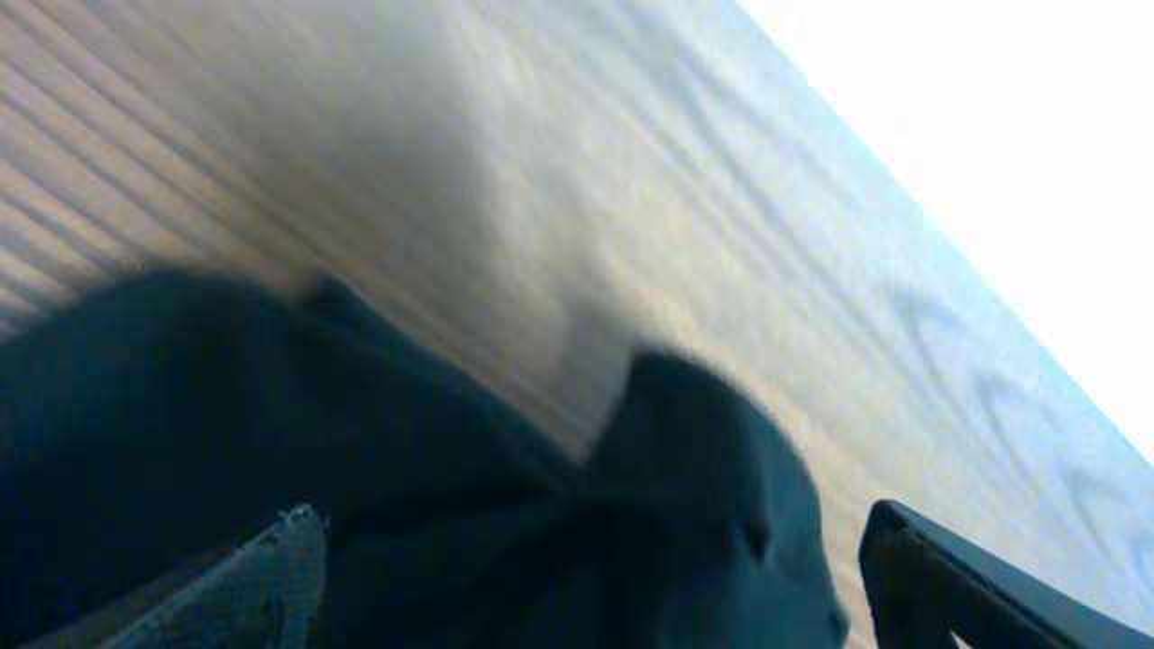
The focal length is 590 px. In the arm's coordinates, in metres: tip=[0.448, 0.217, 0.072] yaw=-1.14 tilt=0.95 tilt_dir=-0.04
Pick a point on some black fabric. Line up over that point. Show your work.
Black fabric: pixel (210, 404)
Spot straight below the gripper: (416, 534)
Error right in the image ≈ -0.054 m
Error up in the image ≈ 0.029 m
Image right, in the arm's axes = (cos(yaw), sin(yaw)) = (cos(-1.14), sin(-1.14)) = (0.418, -0.909)
Image up, in the arm's axes = (-sin(yaw), cos(yaw)) = (0.909, 0.418)
Move = error right · image right + error up · image up = -0.054 · (0.418, -0.909) + 0.029 · (0.909, 0.418) = (0.004, 0.061) m
New position = tip + move = (0.448, 0.217) + (0.004, 0.061) = (0.452, 0.278) m
Length of the move = √(0.004² + 0.061²) = 0.061 m
Lined up already (within 0.02 m)? 0.061 ≥ 0.02, so no
